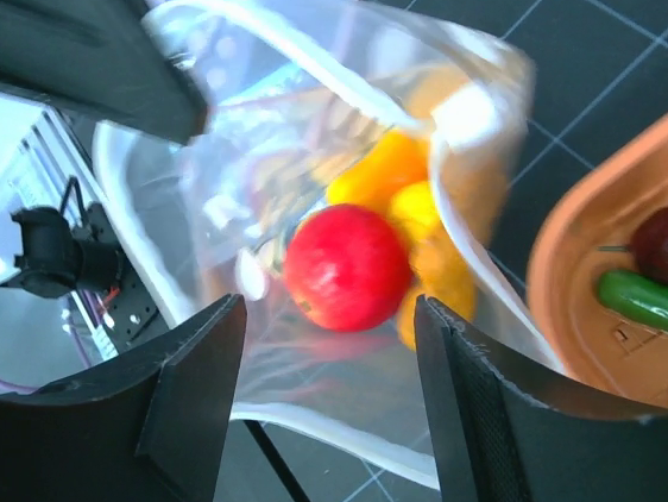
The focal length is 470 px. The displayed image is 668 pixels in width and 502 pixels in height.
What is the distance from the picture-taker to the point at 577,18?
0.396 m

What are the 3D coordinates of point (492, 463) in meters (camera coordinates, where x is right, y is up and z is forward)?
(0.026, -0.035, 0.076)

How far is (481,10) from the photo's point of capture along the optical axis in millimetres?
434

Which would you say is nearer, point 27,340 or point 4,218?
point 4,218

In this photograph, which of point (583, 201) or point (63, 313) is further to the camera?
point (63, 313)

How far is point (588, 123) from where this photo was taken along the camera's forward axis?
38.1 cm

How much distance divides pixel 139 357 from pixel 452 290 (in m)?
0.175

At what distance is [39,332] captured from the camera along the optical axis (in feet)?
2.170

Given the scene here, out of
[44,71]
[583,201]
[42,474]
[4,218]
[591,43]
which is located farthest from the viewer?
[4,218]

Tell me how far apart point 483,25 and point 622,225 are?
0.749 ft

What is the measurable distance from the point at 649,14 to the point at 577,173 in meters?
0.139

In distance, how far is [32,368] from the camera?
0.656 m

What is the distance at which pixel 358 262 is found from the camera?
0.257 metres

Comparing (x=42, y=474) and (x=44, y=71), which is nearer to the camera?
(x=42, y=474)

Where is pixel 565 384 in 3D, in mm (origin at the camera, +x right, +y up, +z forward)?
(40, -23, 79)

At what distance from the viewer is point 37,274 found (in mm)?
478

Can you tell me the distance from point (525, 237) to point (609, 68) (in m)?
0.155

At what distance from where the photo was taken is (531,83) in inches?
15.95

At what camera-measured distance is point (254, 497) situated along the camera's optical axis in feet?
1.548

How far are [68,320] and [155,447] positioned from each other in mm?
643

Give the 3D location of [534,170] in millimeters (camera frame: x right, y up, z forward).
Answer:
(172, 69, 396)

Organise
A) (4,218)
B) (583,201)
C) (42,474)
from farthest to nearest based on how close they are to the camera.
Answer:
(4,218) > (583,201) > (42,474)

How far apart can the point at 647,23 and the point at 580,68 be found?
5.7cm
